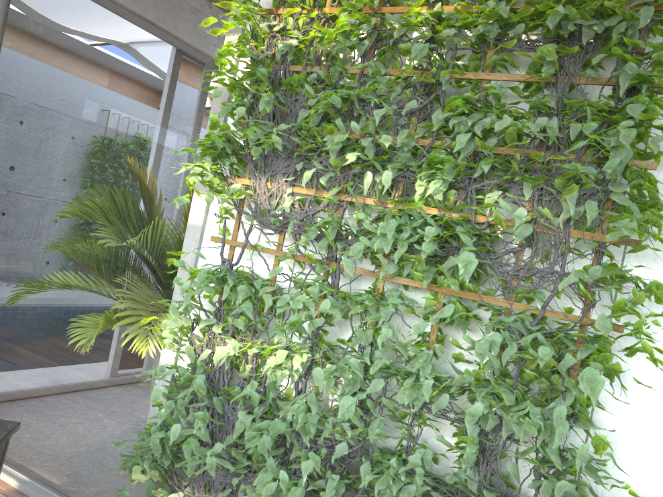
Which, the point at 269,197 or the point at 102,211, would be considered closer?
the point at 269,197

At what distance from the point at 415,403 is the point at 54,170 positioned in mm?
2133

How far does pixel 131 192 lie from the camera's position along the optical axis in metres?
2.63

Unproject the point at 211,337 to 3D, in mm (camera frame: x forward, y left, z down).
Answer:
(2147, 431, 321)

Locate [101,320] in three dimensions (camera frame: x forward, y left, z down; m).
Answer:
(2.65, 1.02, 0.32)

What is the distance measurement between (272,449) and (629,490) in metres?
1.06

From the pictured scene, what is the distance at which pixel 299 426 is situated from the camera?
6.13 feet

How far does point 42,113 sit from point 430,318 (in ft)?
7.52

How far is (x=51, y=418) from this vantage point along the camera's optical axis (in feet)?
8.99

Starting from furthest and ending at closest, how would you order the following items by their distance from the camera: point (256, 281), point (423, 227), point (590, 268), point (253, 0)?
1. point (253, 0)
2. point (256, 281)
3. point (423, 227)
4. point (590, 268)

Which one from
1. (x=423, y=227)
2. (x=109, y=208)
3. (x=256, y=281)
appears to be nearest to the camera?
(x=423, y=227)

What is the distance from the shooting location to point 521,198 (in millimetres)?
1585

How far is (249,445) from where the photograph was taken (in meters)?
1.87

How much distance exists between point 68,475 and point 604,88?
8.64 ft

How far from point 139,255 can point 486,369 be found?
1599mm

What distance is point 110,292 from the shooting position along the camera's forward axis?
8.65 feet

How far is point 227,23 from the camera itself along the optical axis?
84.9 inches

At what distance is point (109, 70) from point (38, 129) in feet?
1.74

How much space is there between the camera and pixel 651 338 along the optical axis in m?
1.53

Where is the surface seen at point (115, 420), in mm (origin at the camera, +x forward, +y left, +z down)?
(2554, 924, 735)

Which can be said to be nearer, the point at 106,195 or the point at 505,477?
the point at 505,477

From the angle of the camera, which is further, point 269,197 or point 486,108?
point 269,197

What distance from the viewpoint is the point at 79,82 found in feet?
9.40
